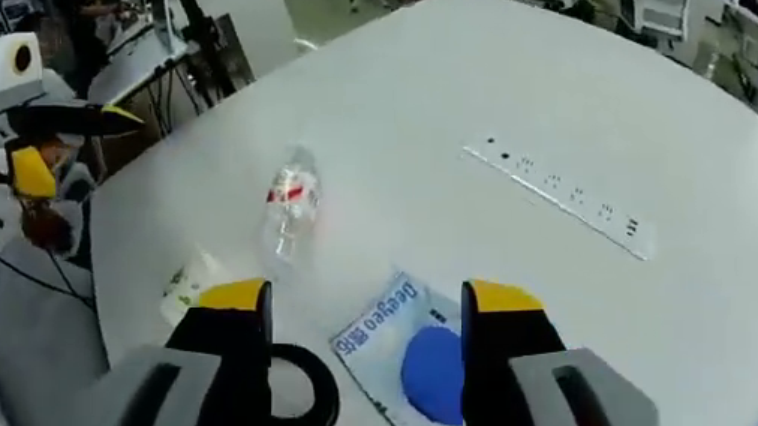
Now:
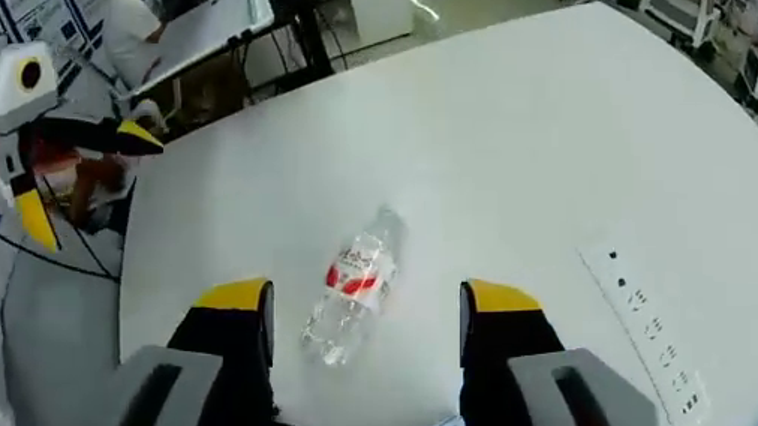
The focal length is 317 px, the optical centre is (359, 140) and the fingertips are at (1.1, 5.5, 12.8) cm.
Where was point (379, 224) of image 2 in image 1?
[297, 159]
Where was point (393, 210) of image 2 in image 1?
[305, 148]
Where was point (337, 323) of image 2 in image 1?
[280, 225]
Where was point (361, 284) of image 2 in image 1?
[292, 193]
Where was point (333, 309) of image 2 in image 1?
[275, 217]
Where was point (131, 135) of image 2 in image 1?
[115, 114]
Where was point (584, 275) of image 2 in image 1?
[469, 158]
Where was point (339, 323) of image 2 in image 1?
[281, 224]
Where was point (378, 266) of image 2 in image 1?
[301, 179]
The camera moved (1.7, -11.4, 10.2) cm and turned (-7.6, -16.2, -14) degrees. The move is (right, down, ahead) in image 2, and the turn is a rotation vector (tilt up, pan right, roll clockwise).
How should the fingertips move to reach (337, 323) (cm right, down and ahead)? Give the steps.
Same point in image 1: (280, 225)
Lens distortion: too large to triangulate
Depth ≈ 22.6 cm
Right of the camera ≈ -1.8 cm
Down from the camera ≈ 14.8 cm
Offset = (right, down, depth) − fingertips = (-1.8, 14.8, 22.6) − (1.1, 5.5, 12.8) = (-2.9, 9.3, 9.8) cm
Would the fingertips close on that exact spot? no
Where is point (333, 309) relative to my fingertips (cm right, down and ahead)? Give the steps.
Same point in image 1: (275, 217)
Lens distortion: too large to triangulate
Depth ≈ 23.3 cm
Right of the camera ≈ -2.2 cm
Down from the camera ≈ 13.9 cm
Offset = (right, down, depth) − fingertips = (-2.2, 13.9, 23.3) − (1.1, 5.5, 12.8) = (-3.3, 8.4, 10.5) cm
Would the fingertips close on that exact spot? no
